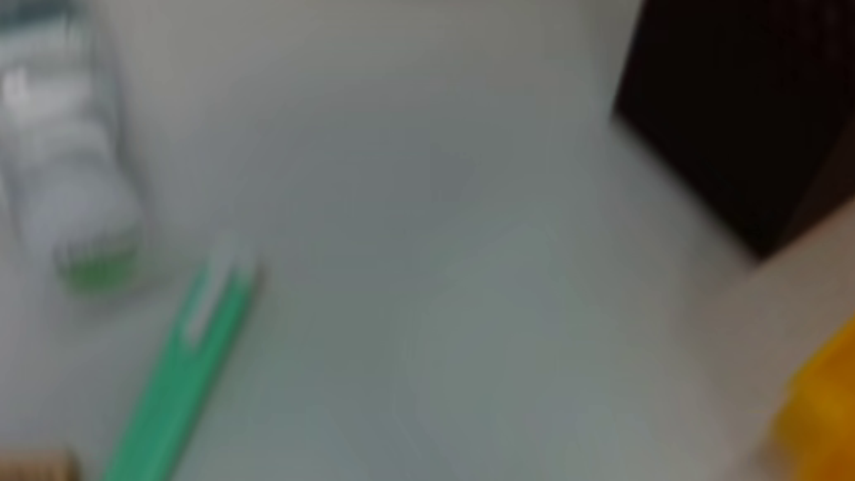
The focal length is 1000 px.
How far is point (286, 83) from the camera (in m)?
0.338
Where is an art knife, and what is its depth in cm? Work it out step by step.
Pixel: (141, 470)
Edge pixels: (115, 451), (171, 478)
Apparent span = √((171 - 115)² + (478 - 451)²) = 62 px
Physical span ≈ 1.7 cm
Depth = focal length × physical span / apparent span = 1000 × 1.7 / 62 = 27.4 cm
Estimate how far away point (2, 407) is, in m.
0.293
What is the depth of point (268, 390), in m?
0.297
